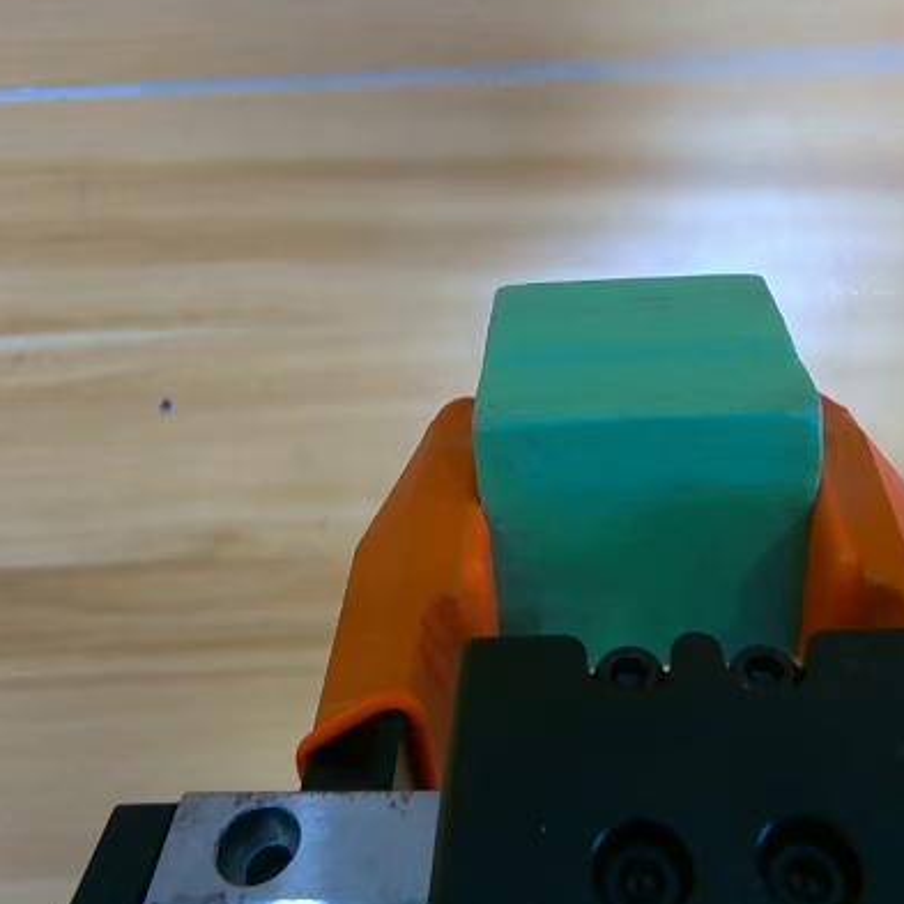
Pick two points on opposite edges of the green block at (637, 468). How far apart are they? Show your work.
Physical size ≈ 4.2 cm
Endpoints: (479, 477), (821, 458)
Apparent size = √((821 − 479)² + (477 − 458)²) = 343 px
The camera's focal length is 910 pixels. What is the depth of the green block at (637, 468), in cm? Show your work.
Distance from the camera = focal length × physical size / apparent size = 910 × 4.2 / 343 = 11.1 cm
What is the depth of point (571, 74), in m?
0.23
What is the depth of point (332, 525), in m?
0.28
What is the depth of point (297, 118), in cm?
23.5
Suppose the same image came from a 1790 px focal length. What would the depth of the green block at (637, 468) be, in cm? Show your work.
Distance from the camera = focal length × physical size / apparent size = 1790 × 4.2 / 343 = 21.9 cm
